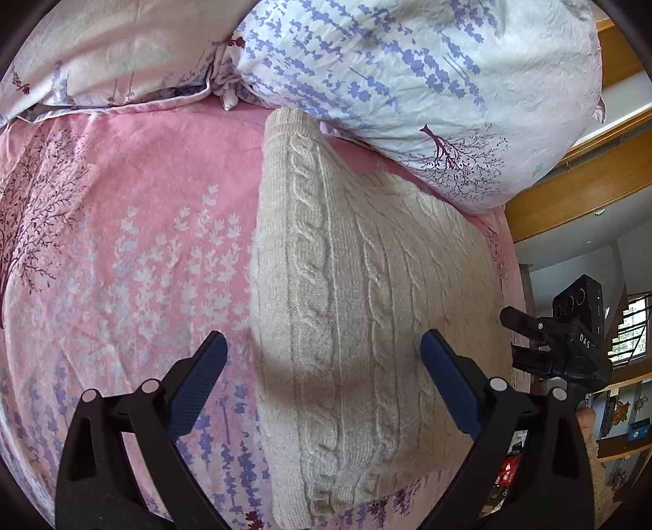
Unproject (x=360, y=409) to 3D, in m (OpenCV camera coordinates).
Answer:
(0.014, 0.058, 0.090)

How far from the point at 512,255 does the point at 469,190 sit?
0.308 meters

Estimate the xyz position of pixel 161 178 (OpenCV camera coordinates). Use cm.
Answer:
(-9.4, -5.0, 11.5)

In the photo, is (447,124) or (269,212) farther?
(447,124)

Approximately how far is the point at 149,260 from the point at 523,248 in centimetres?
206.2

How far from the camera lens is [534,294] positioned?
3.243 metres

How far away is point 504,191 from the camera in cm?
22.7

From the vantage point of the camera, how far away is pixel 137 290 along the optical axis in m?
0.097

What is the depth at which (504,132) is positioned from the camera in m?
0.153

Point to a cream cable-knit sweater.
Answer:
(346, 310)

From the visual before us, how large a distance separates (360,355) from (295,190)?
79 millimetres

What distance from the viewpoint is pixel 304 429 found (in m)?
0.081

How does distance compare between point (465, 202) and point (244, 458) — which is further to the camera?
point (465, 202)

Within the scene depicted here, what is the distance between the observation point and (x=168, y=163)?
0.391ft

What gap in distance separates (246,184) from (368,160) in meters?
0.128

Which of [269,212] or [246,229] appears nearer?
[269,212]

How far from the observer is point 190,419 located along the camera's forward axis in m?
0.066

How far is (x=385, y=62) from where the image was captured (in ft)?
0.375

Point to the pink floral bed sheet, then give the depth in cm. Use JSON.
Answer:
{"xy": [122, 245], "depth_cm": 9.7}
